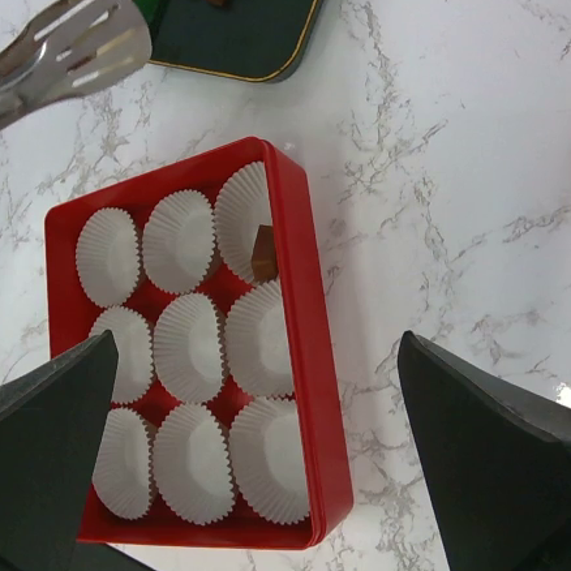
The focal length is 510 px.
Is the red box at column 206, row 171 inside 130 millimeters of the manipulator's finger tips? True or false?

false

